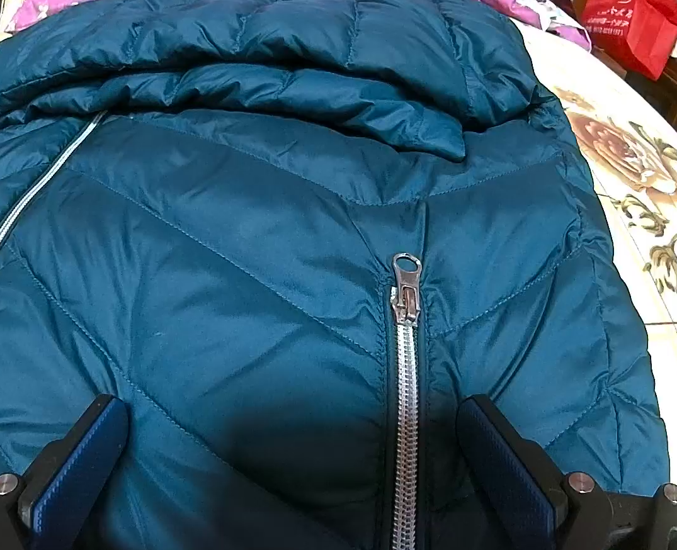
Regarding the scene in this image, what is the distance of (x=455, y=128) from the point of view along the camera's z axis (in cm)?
18.1

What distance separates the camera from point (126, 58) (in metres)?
0.170

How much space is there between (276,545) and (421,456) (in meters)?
0.045

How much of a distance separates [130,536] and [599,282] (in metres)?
0.180

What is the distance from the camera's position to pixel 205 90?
0.569 ft

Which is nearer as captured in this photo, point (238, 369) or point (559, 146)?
point (238, 369)

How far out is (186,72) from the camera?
0.586 ft

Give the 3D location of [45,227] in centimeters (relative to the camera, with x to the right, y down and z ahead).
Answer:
(-12.0, -2.1, 12.7)

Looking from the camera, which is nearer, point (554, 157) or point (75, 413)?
point (75, 413)

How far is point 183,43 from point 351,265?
0.504ft

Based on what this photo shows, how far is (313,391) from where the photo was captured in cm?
10.3

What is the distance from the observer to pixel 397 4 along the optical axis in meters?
0.205

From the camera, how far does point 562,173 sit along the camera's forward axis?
16.8 centimetres

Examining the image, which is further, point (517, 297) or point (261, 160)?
point (261, 160)

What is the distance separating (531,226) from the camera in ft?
0.470

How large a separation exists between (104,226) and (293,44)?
0.418 ft

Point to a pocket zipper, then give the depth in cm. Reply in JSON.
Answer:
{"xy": [404, 345], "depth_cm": 11.4}

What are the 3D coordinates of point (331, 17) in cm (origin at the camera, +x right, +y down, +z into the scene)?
(0.1, -14.4, 18.3)

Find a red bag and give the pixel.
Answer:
(630, 18)
